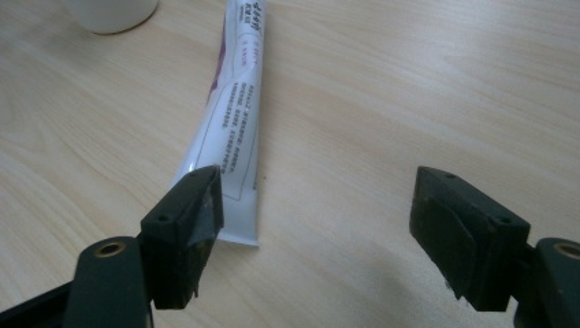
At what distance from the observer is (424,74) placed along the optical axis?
0.612 feet

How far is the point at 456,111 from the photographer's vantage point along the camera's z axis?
168 mm

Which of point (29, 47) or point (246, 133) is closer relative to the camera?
point (246, 133)

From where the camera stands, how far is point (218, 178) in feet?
0.298

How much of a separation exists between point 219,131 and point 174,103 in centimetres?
7.7

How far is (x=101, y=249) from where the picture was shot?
6.4cm

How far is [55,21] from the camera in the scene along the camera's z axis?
0.275 meters

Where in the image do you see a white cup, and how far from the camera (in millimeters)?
(112,14), 230 millimeters

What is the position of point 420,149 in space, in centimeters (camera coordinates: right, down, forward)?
(7.0, -0.8, 15.8)

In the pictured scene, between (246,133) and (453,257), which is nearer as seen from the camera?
(453,257)

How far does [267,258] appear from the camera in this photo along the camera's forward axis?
0.136 m

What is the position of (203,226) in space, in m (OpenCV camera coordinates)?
(-0.023, 0.017, 0.080)

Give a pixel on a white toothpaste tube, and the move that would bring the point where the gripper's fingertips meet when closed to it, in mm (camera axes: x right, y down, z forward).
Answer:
(233, 116), offset (-36, -29, 32)

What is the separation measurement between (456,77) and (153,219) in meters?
0.189

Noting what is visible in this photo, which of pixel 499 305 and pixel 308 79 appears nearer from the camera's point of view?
pixel 499 305

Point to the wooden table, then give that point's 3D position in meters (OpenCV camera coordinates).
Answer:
[423, 82], at (0.083, -0.050, 0.183)

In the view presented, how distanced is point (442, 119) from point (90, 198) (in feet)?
0.660

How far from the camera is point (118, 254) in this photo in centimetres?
6.2

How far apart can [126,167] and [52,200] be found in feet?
0.141

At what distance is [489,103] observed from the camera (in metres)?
0.169
